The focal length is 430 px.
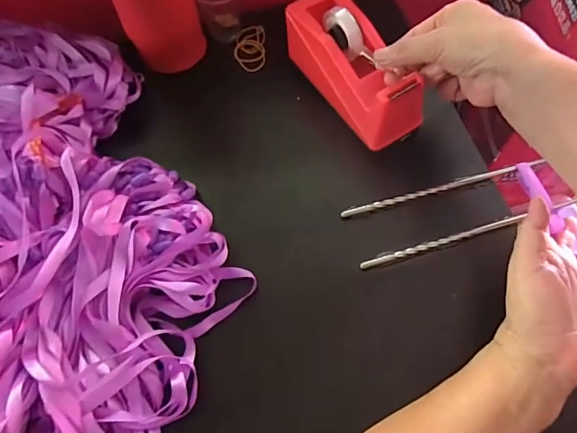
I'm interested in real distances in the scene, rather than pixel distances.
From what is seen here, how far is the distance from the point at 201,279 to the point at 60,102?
217mm

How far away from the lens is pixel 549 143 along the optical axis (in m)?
0.288

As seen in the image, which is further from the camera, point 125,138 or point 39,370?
point 125,138

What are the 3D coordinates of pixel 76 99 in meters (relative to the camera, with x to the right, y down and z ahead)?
(-0.196, -0.110, 0.421)

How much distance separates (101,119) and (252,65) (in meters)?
0.162

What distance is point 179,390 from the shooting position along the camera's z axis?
312 millimetres

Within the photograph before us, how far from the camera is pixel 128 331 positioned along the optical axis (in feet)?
1.077

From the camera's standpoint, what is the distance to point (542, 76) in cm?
26.7

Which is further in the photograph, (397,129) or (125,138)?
(125,138)

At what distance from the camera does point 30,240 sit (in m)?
0.352

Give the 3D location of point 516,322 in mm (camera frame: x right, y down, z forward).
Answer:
(154, 71, 279)

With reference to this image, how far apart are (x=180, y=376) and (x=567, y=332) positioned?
0.267m

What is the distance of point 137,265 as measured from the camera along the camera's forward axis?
1.130 ft

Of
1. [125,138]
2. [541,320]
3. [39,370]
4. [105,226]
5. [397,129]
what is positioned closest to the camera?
[541,320]

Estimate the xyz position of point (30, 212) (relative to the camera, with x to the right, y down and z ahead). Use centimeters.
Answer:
(-20.4, -0.3, 36.1)

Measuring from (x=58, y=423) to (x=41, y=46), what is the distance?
1.170 feet

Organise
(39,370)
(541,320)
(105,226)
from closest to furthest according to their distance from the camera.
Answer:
1. (541,320)
2. (39,370)
3. (105,226)

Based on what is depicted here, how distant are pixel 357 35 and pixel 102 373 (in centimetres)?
33.9

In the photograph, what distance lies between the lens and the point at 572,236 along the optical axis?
35.7cm

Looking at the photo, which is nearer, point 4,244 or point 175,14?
point 4,244

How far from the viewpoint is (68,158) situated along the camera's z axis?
36.1 centimetres

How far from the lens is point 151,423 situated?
0.309 meters
